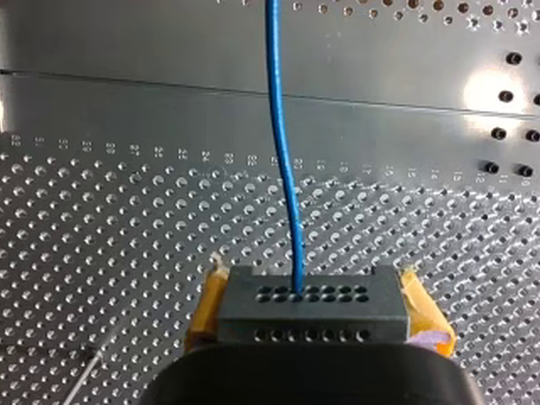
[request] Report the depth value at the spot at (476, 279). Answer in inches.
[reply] It's about 18.1 in away.
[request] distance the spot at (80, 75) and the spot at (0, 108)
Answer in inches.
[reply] Close to 2.9 in.
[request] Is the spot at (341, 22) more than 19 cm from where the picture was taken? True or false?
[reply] true
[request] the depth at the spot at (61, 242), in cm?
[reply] I'd estimate 47.1 cm.
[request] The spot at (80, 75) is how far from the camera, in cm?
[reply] It's roughly 42.9 cm from the lens.
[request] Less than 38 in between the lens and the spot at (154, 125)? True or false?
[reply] true
